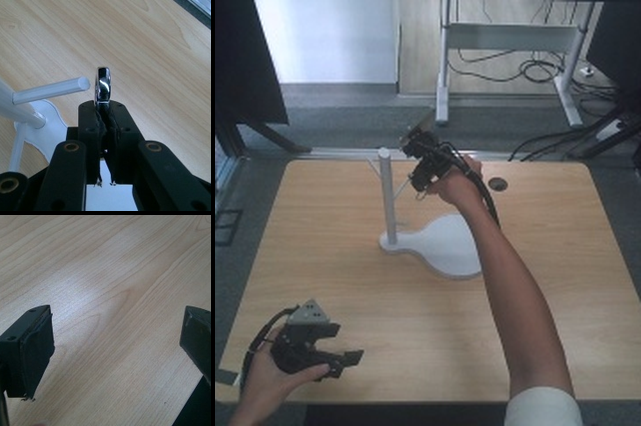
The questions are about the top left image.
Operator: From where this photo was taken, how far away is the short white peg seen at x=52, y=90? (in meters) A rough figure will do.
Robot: It's about 0.10 meters away.
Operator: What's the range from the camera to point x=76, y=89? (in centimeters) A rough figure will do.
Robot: Maybe 9 centimeters.
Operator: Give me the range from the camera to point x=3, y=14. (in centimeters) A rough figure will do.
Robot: About 27 centimeters.
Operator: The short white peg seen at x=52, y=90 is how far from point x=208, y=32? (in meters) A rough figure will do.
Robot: 0.29 meters or so.
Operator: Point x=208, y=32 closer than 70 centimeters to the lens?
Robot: yes
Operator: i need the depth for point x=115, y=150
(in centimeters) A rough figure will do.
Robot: 8 centimeters, roughly.
